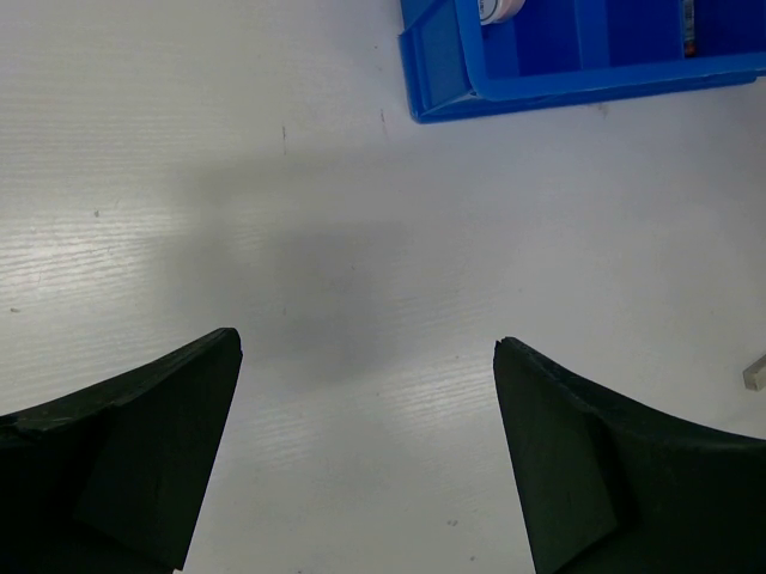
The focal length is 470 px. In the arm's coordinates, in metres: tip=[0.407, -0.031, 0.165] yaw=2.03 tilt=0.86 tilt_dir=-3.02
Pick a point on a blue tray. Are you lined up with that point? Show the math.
Blue tray: pixel (567, 53)
Where the gripper would land, going straight down: (286, 297)
Error right in the image ≈ 0.163 m
Error up in the image ≈ 0.150 m
Image right, in the arm's axes = (cos(yaw), sin(yaw)) = (cos(2.03), sin(2.03)) = (-0.443, 0.896)
Image up, in the arm's axes = (-sin(yaw), cos(yaw)) = (-0.896, -0.443)
Move = error right · image right + error up · image up = 0.163 · (-0.443, 0.896) + 0.150 · (-0.896, -0.443) = (-0.207, 0.080) m
New position = tip + move = (0.407, -0.031) + (-0.207, 0.080) = (0.200, 0.049) m
Distance to move = √((-0.207)² + 0.080²) = 0.222 m
Lined up (within 0.02 m)? 0.222 ≥ 0.02, so no
